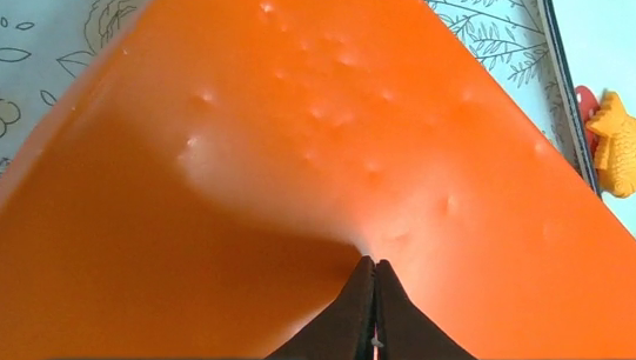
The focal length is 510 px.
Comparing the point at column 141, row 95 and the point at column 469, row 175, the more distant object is the point at column 469, row 175.
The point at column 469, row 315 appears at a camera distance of 6.4in.
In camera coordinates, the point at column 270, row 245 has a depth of 5.3in.
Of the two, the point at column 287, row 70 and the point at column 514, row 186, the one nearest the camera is the point at column 287, row 70.
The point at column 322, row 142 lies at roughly 5.4in from the camera.
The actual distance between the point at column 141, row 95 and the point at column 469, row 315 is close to 4.7in.
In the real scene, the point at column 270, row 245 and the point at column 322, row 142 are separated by 1.2in, point to point.
